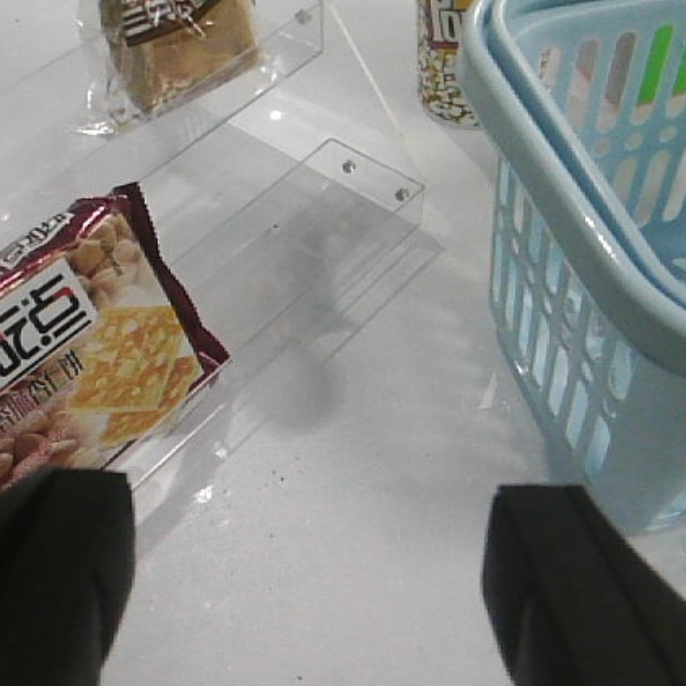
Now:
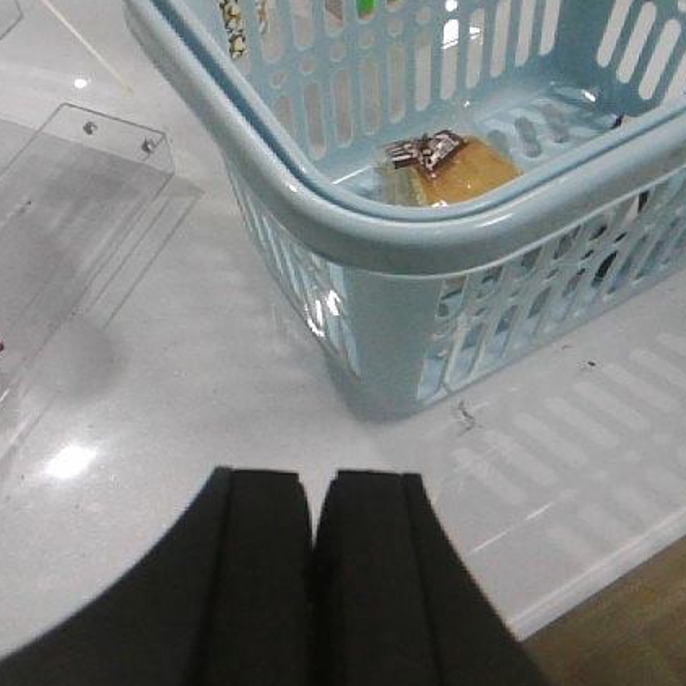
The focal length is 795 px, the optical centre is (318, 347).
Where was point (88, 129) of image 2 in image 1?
[347, 167]
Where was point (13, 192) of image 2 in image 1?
[262, 214]
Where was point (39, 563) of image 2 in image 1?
[225, 583]
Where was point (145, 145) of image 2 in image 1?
[400, 193]
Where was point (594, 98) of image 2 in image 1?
out of view
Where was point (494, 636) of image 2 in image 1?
on the gripper
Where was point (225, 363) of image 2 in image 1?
[440, 428]
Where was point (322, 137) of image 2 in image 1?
hidden
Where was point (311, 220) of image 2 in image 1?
[645, 317]
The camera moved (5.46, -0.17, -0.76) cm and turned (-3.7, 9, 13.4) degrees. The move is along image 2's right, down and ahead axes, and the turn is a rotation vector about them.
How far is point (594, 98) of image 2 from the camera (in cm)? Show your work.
Same point in image 1: out of view, so can't triangulate
Depth by eye ≈ 52.4 cm
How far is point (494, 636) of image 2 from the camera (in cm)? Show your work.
Same point in image 1: it moves with the camera, so can't triangulate
Depth by eye ≈ 8.1 cm
